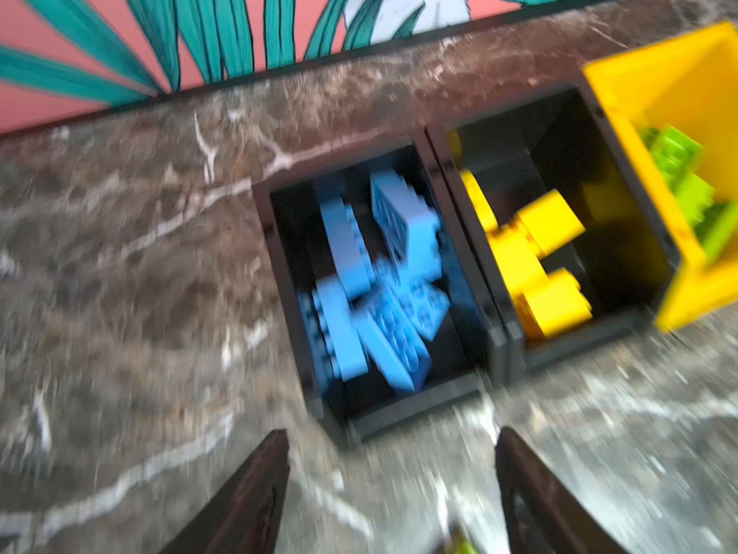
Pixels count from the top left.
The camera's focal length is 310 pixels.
Relative to where the jaws point in the wrist view, the yellow lego @ (550, 224) is 8 mm up.
The straight-line distance between the gripper tips and the blue lego @ (350, 255) is 139 mm.
Along where the gripper points, the separation between its tips and the yellow lego @ (550, 224) is 166 mm.
Moving straight along its axis, the tool tip reaches the level of the blue brick @ (329, 297) after 136 mm.
To line the gripper up with the yellow lego @ (550, 224), it needs to move 128 mm right.
